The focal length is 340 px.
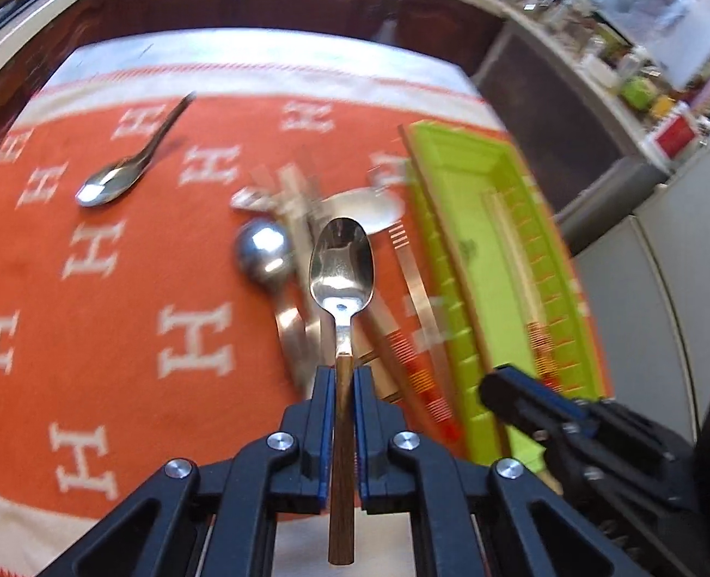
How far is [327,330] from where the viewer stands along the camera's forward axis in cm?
20.9

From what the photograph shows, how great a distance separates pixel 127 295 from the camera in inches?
7.39

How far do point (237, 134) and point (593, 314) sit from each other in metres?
0.77

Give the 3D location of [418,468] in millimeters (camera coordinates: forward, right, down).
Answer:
(69, 15, 42)

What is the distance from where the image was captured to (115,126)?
24.0 cm

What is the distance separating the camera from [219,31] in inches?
14.28

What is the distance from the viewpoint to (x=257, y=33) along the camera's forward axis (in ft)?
1.24

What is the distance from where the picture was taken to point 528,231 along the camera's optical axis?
0.960ft

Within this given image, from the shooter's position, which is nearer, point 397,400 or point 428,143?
point 397,400

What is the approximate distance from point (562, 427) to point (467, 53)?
3.761 feet

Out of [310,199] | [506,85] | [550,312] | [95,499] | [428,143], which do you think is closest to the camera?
[95,499]

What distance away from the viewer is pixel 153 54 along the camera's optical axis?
1.007 ft

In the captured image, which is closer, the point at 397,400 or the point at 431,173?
the point at 397,400

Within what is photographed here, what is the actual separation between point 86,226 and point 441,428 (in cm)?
30.4

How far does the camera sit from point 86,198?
19.1cm

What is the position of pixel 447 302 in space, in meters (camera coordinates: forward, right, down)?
(0.246, 0.070, 0.010)

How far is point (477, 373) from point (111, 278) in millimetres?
259

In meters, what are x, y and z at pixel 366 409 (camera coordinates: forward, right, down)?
(0.095, 0.004, 0.036)

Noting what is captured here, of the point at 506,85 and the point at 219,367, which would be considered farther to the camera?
the point at 506,85

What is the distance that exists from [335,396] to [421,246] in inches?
7.55

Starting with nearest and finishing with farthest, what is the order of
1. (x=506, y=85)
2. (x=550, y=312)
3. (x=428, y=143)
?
(x=550, y=312) → (x=428, y=143) → (x=506, y=85)

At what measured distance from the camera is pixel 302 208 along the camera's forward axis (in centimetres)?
23.6

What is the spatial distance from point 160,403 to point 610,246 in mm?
812
